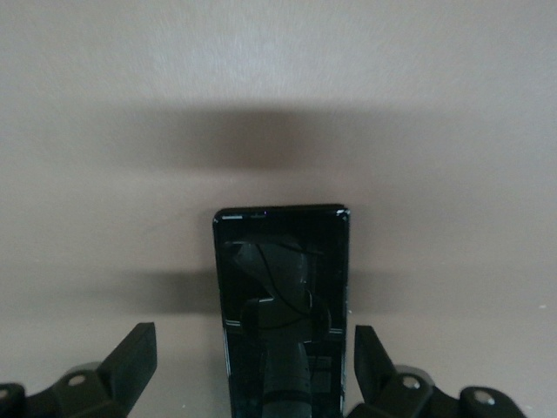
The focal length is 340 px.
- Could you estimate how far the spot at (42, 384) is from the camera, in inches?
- 8.4 inches from the camera.
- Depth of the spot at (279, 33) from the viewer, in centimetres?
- It's roughly 15.4 centimetres from the lens.
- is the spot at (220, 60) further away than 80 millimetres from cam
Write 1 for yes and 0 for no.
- 1
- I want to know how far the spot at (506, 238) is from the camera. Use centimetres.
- It's roughly 18.8 centimetres from the lens.
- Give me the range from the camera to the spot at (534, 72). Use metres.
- 0.162 metres or so.
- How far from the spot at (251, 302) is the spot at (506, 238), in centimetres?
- Somewhere around 14.7 centimetres.
